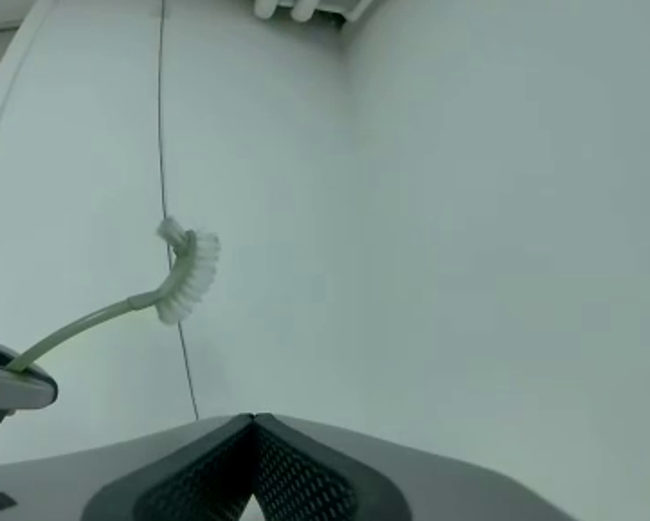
| d(the spot at column 211, row 318, the spot at column 465, row 316) (metres) | 0.759 |
| lens-to-spot at column 211, row 318 distance (metres) | 0.761 |
| measured depth of the spot at column 465, row 316 (metres) | 0.781 |
| closer to viewer the spot at column 380, row 244 vs the spot at column 54, row 301 | spot at column 54, row 301 |
| measured depth of the spot at column 497, row 276 (metres) | 0.716 |
| the spot at column 137, row 76 depth (metres) | 0.710 |
